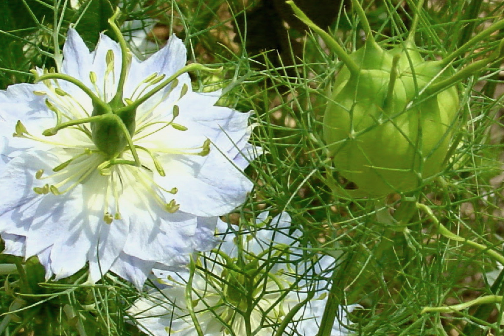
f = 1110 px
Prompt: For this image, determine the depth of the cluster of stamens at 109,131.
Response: About 18.1 cm.

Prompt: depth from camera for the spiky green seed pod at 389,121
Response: About 16.1 cm.

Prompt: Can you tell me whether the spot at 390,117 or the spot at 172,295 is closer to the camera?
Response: The spot at 390,117.

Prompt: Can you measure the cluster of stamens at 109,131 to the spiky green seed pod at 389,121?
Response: About 4.7 cm.

